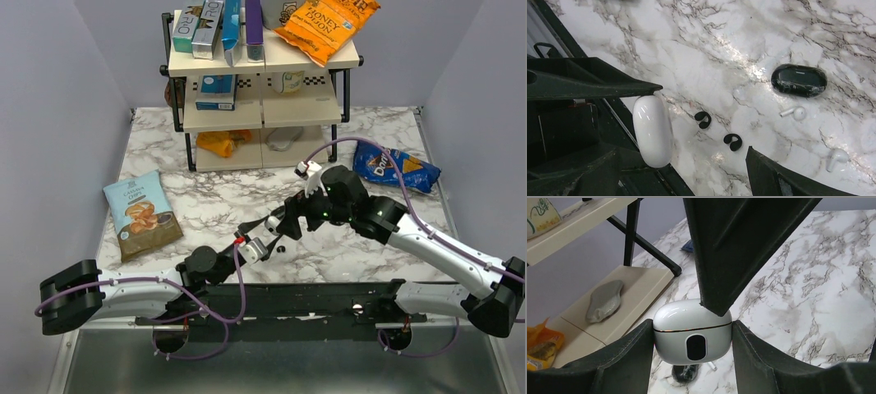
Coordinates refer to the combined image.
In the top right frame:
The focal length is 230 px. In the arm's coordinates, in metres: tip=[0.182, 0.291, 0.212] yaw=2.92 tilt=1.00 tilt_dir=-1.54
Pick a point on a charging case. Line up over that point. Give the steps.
Charging case: pixel (799, 80)
Spot straight below the gripper: (737, 147)
Offset right in the image: about 0.084 m
Offset up in the image: about 0.086 m
Image right, in the arm's axes = (cos(yaw), sin(yaw)) = (cos(2.92), sin(2.92)) = (-0.976, 0.220)
Image up, in the arm's axes = (-sin(yaw), cos(yaw)) = (-0.220, -0.976)
Move = offset right * image right + offset up * image up = 0.084 * (-0.976, 0.220) + 0.086 * (-0.220, -0.976) = (-0.101, -0.065) m
Target = tip + move = (0.182, 0.291) + (-0.101, -0.065) = (0.081, 0.226) m
Length of the move = sqrt((-0.101)^2 + (-0.065)^2) = 0.120 m
Lined up to begin with (within 0.02 m)? 0.120 >= 0.02, so no
